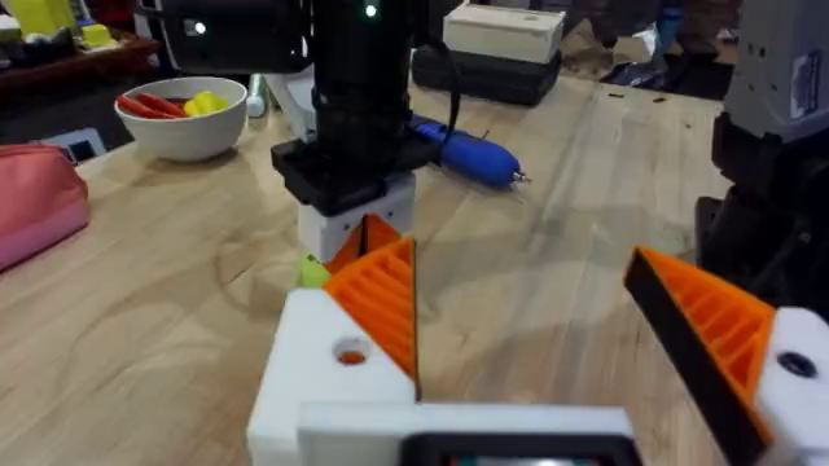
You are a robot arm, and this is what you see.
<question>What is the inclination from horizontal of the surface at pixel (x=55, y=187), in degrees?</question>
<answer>73°.</answer>
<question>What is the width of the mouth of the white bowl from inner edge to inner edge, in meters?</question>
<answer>0.141 m.</answer>
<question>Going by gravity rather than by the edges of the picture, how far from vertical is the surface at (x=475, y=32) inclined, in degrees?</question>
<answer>1°.</answer>
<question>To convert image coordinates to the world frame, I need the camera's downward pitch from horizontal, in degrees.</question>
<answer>36°.</answer>
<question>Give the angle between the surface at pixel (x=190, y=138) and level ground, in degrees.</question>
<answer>71°.</answer>
